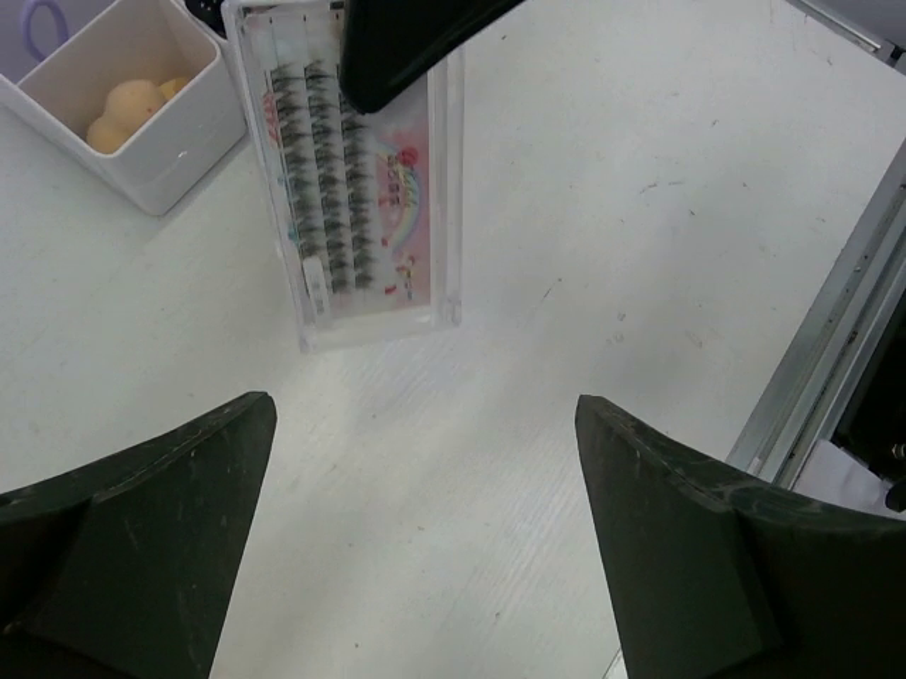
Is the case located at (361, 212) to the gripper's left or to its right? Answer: left
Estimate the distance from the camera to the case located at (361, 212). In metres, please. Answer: 0.175 m
